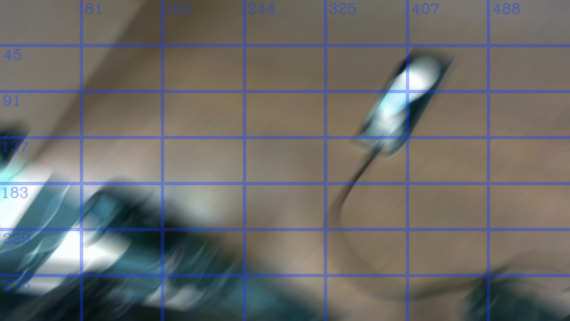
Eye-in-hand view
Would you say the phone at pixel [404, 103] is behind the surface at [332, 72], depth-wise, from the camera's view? No.
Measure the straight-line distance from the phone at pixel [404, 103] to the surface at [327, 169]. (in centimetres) 15.6 cm.
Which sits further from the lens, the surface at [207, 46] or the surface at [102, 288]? The surface at [207, 46].
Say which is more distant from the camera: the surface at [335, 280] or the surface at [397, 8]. The surface at [397, 8].
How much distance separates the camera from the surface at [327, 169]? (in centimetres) 57.9 cm.
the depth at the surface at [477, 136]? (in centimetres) 50.1 cm.
